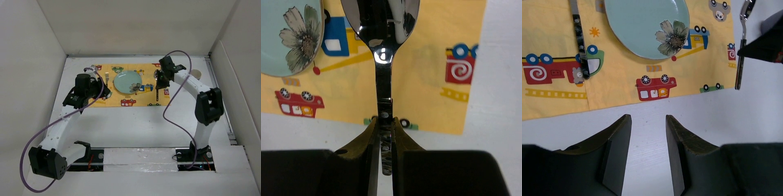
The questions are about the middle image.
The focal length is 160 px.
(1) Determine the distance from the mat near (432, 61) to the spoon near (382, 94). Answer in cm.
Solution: 10.8 cm
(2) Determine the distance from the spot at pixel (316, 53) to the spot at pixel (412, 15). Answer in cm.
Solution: 15.8 cm
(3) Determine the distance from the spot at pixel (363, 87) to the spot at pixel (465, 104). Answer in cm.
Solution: 14.8 cm
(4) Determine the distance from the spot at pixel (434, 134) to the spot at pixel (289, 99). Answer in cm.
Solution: 26.4 cm
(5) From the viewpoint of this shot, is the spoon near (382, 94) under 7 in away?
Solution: yes
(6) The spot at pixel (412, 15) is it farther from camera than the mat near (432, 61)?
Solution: no
